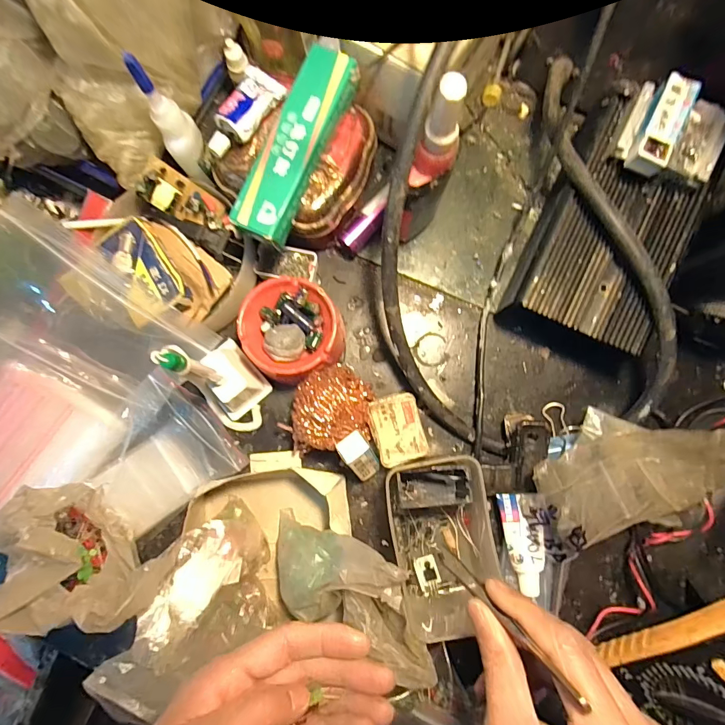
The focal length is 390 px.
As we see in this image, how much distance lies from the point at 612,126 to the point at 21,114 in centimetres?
43.9

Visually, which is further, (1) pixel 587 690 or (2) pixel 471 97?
(2) pixel 471 97

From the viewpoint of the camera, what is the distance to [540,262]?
301 mm

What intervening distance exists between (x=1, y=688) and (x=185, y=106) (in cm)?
65.2

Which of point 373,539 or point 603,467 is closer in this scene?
point 603,467

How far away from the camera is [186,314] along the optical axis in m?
0.33

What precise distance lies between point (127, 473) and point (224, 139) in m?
0.28

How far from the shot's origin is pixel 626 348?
293mm

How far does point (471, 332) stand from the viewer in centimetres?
35.5

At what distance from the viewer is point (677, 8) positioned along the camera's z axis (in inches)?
10.29

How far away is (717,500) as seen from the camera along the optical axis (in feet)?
1.15

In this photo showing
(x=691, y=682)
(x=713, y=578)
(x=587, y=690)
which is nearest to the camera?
(x=587, y=690)

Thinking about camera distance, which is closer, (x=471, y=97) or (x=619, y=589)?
(x=619, y=589)

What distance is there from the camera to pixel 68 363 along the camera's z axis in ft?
0.96

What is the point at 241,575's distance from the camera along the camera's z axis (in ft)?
1.00

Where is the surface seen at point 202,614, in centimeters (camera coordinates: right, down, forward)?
(-11.1, 17.5, 27.3)

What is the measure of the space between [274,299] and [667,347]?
300 mm

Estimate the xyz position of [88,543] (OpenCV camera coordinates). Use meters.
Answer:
(-0.206, 0.136, 0.297)

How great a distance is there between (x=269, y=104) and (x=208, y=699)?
0.39 m

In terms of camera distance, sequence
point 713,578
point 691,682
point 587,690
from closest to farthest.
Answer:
point 587,690, point 691,682, point 713,578

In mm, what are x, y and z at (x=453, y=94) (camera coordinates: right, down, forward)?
(47, -139, 204)

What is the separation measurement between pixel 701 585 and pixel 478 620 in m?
0.24

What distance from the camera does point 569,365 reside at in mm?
350
